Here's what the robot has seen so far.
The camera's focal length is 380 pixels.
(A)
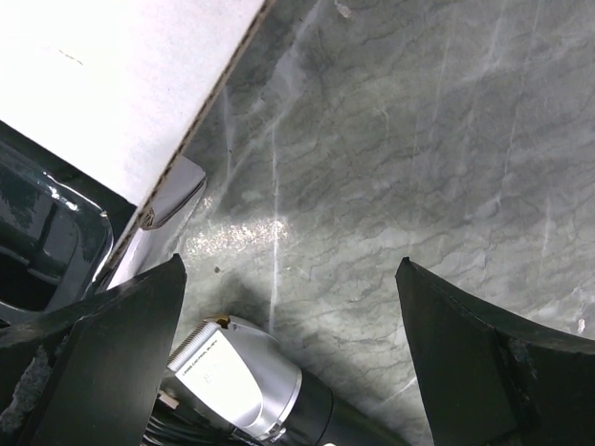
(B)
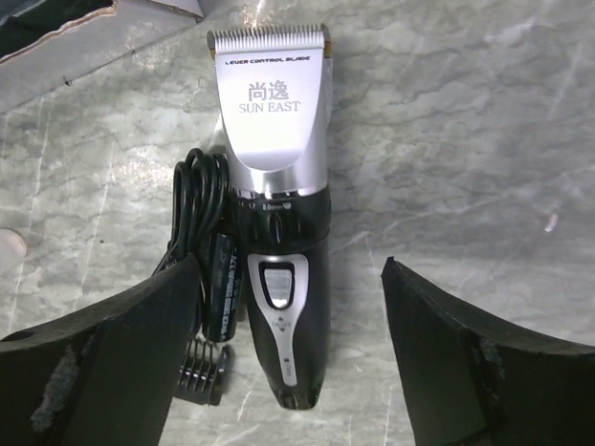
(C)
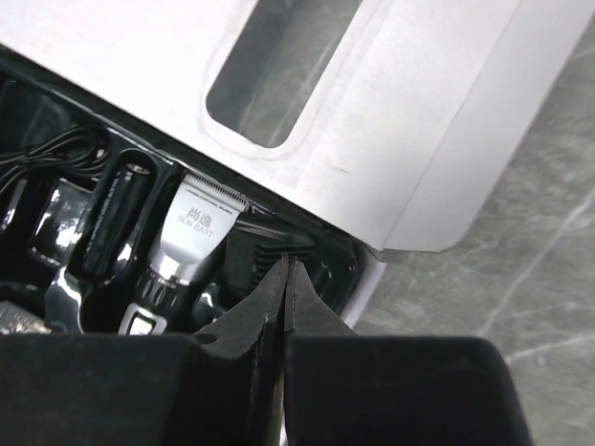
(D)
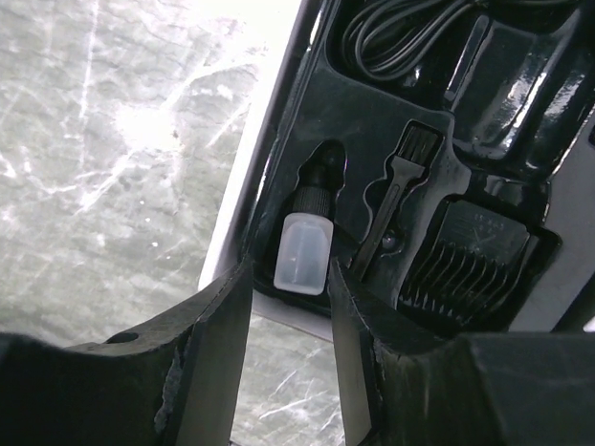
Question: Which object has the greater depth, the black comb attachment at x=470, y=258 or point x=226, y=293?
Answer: the black comb attachment at x=470, y=258

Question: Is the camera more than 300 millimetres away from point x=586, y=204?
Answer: no

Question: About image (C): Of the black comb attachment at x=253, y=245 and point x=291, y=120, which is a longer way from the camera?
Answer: point x=291, y=120

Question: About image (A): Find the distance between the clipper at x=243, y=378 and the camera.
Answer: 173 millimetres

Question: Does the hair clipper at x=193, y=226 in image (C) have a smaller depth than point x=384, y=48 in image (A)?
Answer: no

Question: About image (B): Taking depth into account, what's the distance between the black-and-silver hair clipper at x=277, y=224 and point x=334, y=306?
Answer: 79 millimetres

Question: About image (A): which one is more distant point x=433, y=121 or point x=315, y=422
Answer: point x=315, y=422

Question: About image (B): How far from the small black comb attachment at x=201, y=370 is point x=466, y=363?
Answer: 184 millimetres

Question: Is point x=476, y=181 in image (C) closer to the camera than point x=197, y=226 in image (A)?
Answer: yes

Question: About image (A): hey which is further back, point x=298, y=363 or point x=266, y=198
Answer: point x=298, y=363

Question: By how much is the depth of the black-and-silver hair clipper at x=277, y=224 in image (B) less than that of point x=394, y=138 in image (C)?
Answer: 50 millimetres

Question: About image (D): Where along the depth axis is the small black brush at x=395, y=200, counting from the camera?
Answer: 151 millimetres

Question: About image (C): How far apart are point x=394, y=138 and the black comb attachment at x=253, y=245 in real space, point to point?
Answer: 93 millimetres

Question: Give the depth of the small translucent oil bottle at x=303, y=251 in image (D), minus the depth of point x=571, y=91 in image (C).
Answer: -88 millimetres

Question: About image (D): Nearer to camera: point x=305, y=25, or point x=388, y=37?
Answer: point x=305, y=25

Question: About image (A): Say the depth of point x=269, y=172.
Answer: 167 millimetres

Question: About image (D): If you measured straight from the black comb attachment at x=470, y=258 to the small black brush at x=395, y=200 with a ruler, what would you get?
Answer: 44 millimetres

